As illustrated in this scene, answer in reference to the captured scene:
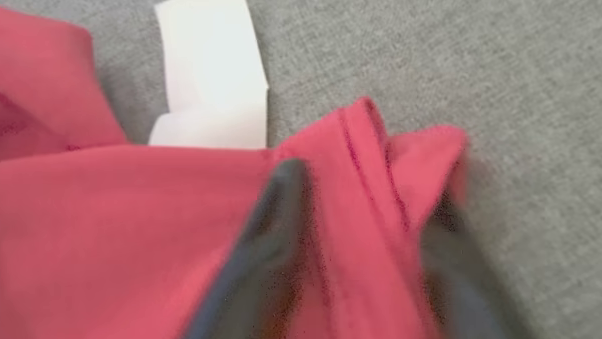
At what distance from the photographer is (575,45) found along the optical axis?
0.102 meters

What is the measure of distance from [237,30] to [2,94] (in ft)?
0.177

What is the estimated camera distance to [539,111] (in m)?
0.098

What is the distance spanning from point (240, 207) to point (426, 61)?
0.174ft

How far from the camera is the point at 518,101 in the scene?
10.0cm

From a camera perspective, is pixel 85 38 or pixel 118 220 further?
pixel 85 38

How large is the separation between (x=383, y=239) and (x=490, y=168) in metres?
0.029

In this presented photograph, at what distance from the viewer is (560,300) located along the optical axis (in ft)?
0.280

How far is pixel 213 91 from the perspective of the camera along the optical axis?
0.120 meters

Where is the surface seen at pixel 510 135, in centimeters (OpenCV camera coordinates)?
(4.4, -0.7, 9.8)

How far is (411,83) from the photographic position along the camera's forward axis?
0.356ft

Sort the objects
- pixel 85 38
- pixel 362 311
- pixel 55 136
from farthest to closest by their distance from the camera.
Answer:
pixel 85 38 → pixel 55 136 → pixel 362 311

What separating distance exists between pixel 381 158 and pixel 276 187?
2.1cm

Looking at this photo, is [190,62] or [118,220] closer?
[118,220]

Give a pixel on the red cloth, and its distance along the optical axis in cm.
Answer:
(12, 252), 9.7 cm

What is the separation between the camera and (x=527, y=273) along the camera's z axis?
0.088 meters

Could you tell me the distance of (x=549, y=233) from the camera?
9.0cm

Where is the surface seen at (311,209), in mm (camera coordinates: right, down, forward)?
(2, 8, 95)

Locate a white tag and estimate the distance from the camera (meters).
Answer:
[213, 51], 0.126 meters
